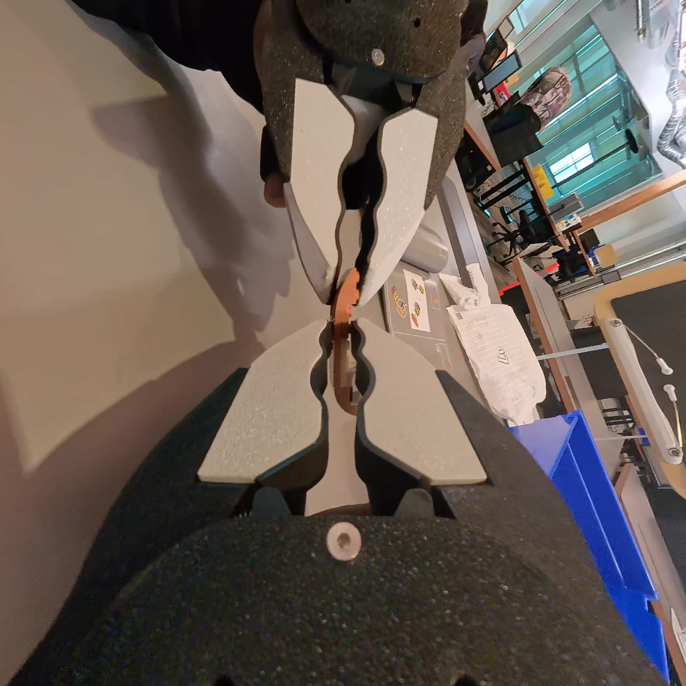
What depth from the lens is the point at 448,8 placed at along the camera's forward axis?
0.124m

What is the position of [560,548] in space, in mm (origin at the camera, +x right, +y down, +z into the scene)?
(40, 38, 53)

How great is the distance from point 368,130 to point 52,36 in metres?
0.200

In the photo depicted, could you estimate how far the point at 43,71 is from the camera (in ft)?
0.531

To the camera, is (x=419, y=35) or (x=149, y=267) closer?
(x=419, y=35)

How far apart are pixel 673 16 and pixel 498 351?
703.3 centimetres

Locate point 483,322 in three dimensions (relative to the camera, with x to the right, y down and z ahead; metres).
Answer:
(0.228, -0.033, 0.466)

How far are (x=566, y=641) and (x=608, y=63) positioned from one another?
8.100 m

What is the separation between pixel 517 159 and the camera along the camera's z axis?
2.579 m

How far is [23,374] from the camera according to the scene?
0.121 meters

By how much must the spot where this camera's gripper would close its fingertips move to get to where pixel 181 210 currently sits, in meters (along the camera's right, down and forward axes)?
(-0.108, -0.079, 0.049)

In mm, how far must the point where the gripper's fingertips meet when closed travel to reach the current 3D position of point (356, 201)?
79

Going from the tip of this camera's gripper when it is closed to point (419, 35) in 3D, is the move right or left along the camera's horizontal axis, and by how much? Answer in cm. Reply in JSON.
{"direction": "right", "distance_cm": 3.3}

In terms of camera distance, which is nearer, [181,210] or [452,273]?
[181,210]

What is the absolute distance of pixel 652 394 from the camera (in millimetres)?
418

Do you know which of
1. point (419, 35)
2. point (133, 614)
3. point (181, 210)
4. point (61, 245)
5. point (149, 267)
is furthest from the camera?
point (181, 210)

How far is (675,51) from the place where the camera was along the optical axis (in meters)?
4.061

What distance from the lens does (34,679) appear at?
39mm

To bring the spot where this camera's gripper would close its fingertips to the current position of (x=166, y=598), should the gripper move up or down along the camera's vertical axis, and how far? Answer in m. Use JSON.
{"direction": "down", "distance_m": 0.048}

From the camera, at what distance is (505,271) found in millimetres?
4412

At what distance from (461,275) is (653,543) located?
1.872 meters

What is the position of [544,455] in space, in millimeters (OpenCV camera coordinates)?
(174, 97, 249)

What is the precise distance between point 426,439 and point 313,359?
0.045 metres

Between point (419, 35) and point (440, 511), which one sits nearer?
point (440, 511)

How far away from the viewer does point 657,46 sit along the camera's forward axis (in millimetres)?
4336

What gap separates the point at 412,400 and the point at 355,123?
121 millimetres

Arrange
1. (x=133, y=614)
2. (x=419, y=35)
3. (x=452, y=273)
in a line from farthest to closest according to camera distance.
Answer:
(x=452, y=273), (x=419, y=35), (x=133, y=614)
